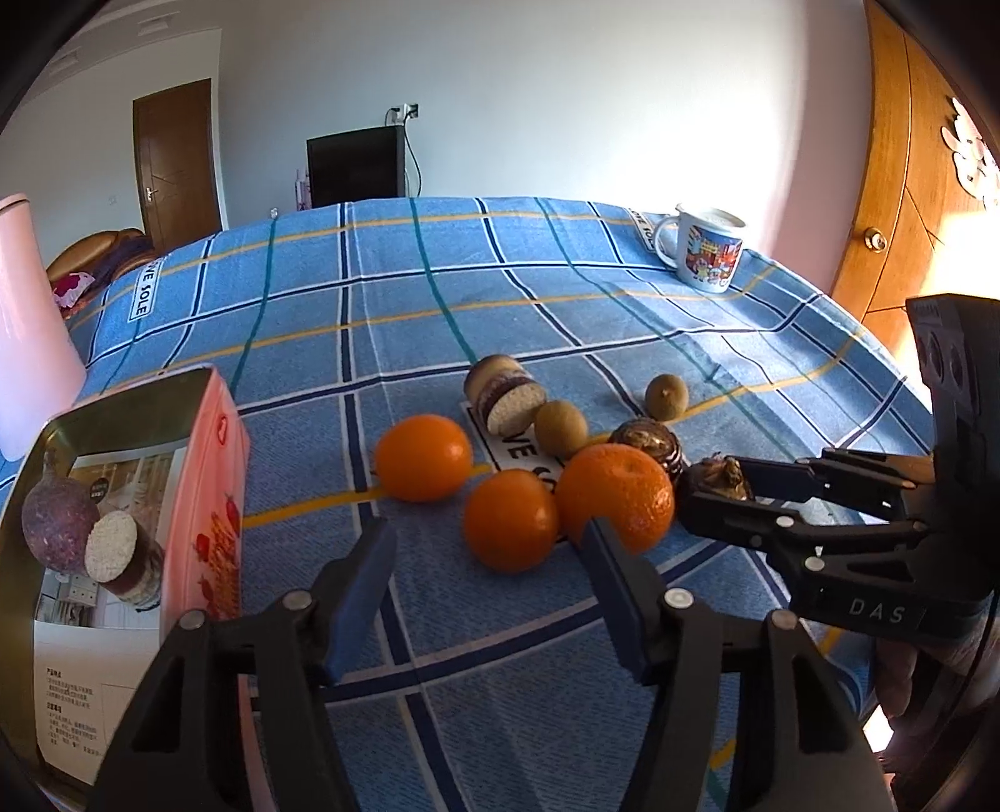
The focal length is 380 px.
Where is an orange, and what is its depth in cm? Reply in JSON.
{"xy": [512, 517], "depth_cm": 12.2}
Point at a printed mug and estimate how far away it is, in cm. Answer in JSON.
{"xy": [706, 252], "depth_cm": 36.2}
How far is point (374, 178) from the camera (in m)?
1.345
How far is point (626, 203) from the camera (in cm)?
102.1
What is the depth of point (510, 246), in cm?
37.3
